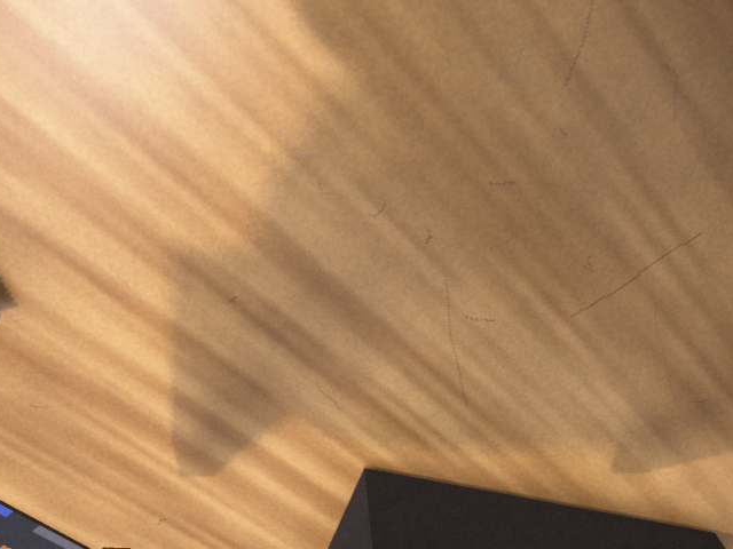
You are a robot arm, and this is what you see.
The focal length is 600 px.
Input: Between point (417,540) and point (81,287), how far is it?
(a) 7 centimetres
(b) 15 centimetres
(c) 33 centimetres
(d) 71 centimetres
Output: a
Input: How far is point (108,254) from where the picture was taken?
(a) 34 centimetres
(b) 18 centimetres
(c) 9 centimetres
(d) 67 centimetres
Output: c
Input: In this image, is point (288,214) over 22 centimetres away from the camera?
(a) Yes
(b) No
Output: b
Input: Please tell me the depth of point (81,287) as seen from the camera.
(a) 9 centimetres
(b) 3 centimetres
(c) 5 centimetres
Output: a
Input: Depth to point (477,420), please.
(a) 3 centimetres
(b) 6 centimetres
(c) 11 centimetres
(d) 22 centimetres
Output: c
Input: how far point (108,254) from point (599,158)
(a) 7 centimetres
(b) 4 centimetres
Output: a
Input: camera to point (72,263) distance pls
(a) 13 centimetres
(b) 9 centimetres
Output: b
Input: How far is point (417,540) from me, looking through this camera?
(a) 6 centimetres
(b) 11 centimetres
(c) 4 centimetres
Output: b
